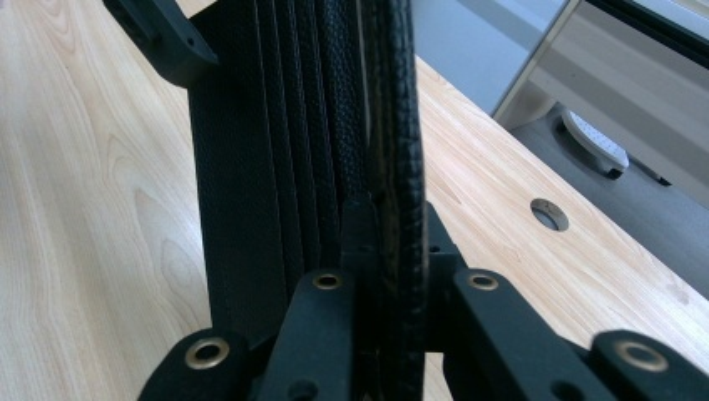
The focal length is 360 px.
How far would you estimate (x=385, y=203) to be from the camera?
73mm

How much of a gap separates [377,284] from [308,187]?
67mm

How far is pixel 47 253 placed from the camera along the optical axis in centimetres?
24.7

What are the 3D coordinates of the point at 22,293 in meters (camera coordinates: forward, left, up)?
(0.227, 0.208, -0.058)

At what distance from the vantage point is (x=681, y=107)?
3.377 ft

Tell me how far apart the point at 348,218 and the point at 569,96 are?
1.402m

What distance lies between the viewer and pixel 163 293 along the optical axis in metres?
0.250

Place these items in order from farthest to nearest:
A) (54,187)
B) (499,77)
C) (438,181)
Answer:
(499,77) > (438,181) > (54,187)

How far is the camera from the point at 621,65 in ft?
3.590

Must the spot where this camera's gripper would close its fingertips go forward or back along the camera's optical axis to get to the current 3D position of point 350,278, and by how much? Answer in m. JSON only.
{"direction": "back", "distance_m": 0.038}

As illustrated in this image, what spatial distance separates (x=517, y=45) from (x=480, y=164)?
1.083m

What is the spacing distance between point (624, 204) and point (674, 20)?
819 mm

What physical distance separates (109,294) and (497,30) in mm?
1466

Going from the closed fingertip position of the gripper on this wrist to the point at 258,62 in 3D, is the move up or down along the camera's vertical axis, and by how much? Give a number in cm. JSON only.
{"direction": "up", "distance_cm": 6.7}

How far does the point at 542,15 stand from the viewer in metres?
1.204

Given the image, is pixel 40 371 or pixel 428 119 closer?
pixel 40 371

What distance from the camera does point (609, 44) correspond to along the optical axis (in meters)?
1.098

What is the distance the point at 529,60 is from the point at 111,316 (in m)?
1.437

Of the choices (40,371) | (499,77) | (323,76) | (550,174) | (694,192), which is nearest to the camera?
(323,76)

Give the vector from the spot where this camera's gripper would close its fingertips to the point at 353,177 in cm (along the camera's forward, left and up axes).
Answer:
(1.6, 0.9, 1.7)

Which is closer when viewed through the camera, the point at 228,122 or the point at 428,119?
the point at 228,122

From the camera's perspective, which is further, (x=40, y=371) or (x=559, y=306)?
(x=559, y=306)

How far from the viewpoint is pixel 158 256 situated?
0.266 m

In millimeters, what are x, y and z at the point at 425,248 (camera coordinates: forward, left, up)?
(68, -14, -9)

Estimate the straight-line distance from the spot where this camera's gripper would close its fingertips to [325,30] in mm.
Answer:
72

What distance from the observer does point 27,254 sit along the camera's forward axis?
0.242m

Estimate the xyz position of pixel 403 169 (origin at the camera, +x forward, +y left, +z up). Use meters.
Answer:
(0.066, -0.009, 0.006)
